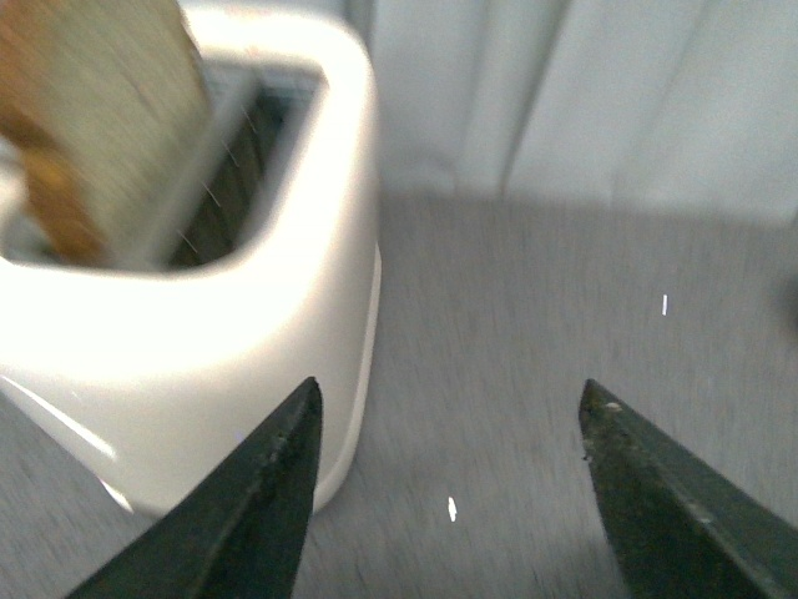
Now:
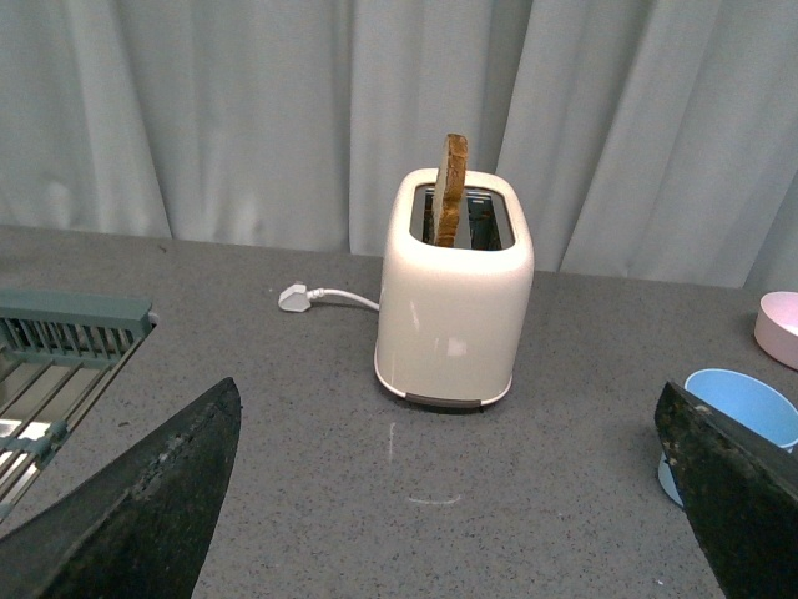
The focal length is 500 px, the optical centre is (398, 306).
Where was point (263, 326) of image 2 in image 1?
out of view
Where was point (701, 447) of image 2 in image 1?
on the gripper
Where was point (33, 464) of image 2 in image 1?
out of view
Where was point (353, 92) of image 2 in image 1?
out of view
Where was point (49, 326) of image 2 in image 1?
out of view
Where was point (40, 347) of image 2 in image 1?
out of view
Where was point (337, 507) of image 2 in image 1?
out of view
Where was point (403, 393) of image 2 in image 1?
hidden
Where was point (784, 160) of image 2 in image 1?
out of view
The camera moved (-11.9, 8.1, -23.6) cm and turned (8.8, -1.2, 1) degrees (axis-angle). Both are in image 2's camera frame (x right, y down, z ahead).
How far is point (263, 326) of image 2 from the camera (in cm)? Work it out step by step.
Match in image 1: out of view, so can't triangulate
Estimated depth ≈ 57.6 cm
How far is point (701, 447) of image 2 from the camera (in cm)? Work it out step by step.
Match in image 1: it moves with the camera, so can't triangulate
Estimated depth ≈ 8.5 cm
